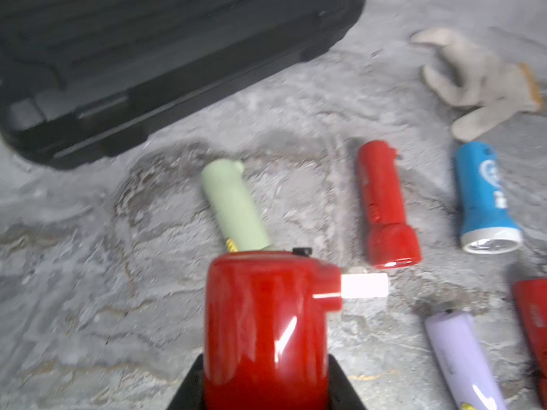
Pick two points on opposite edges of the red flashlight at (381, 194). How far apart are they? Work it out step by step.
Physical span: about 12.1 cm
Edge pixels: (371, 141), (396, 267)
Apparent span = sqrt((396 - 371)^2 + (267 - 141)^2) = 128 px
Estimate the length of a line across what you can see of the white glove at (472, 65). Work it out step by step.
Physical span: about 12.4 cm
Edge pixels: (459, 34), (498, 123)
Apparent span = sqrt((498 - 459)^2 + (123 - 34)^2) = 97 px
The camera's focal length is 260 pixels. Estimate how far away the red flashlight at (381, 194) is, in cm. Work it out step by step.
Distance = focal length * physical span / apparent span = 260 * 12.1 / 128 = 24.6 cm
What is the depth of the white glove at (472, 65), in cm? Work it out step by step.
Distance = focal length * physical span / apparent span = 260 * 12.4 / 97 = 33.2 cm
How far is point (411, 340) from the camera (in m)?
0.256
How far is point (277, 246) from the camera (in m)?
0.255
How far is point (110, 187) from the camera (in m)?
0.241
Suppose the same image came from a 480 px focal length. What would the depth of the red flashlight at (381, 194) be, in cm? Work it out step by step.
Distance = focal length * physical span / apparent span = 480 * 12.1 / 128 = 45.4 cm
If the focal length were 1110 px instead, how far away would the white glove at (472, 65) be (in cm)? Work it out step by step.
Distance = focal length * physical span / apparent span = 1110 * 12.4 / 97 = 141.9 cm
